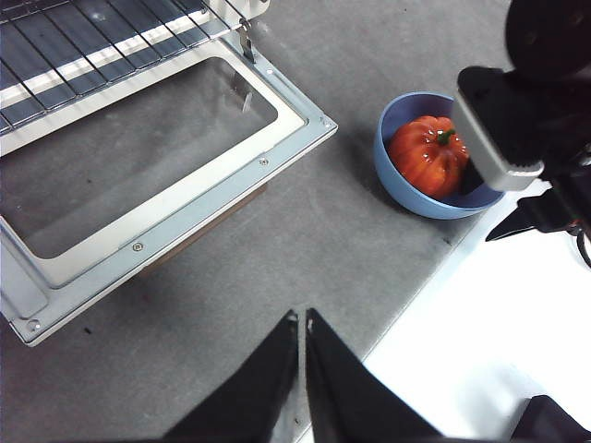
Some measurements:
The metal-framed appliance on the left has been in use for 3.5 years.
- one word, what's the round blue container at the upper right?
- Bowl
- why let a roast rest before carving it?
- Resting helps the meat hold on to its juices when it's cut.
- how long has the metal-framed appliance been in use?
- 3.5 years
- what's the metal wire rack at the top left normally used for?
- holding food while it cooks
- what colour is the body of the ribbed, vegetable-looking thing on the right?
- red-orange
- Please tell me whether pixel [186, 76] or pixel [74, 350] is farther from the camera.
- I'd go with pixel [186, 76].
